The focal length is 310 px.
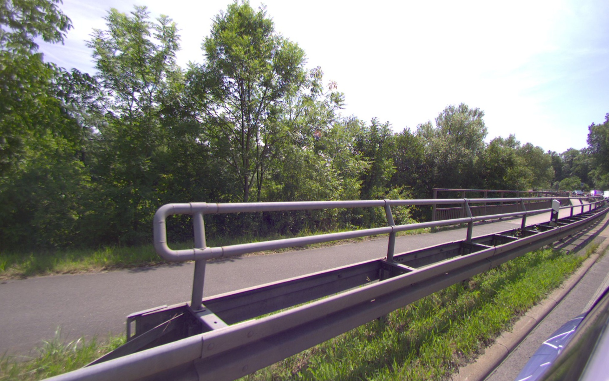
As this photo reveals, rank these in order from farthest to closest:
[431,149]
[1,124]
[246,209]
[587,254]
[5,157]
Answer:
[431,149] → [246,209] → [587,254] → [5,157] → [1,124]

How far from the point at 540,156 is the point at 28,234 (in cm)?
8161

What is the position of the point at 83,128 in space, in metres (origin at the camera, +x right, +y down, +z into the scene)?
(-4.32, -1.12, 6.27)

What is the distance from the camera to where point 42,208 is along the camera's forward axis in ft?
18.6

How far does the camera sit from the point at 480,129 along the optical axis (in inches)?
1444

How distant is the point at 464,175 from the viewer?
36365 millimetres

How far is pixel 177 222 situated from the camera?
26.6 ft

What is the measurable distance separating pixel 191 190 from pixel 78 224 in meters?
2.41

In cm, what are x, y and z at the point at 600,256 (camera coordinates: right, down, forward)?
(675, 150, 709)

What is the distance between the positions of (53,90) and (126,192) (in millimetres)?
2299

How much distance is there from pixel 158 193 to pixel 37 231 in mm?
2443

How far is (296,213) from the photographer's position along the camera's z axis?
1008 centimetres

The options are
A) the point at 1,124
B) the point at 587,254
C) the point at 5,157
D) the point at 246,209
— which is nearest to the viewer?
the point at 1,124

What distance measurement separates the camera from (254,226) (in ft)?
26.4

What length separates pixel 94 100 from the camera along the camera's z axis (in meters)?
7.03

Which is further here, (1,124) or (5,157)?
(5,157)

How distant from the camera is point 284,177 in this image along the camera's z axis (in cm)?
862

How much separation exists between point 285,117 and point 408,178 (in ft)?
104

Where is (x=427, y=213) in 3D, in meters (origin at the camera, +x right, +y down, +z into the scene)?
(15.27, 3.07, 37.86)

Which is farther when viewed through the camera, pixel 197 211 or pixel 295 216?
pixel 295 216

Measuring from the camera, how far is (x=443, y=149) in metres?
37.0

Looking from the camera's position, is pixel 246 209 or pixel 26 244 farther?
pixel 246 209

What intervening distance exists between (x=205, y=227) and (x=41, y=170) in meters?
3.42
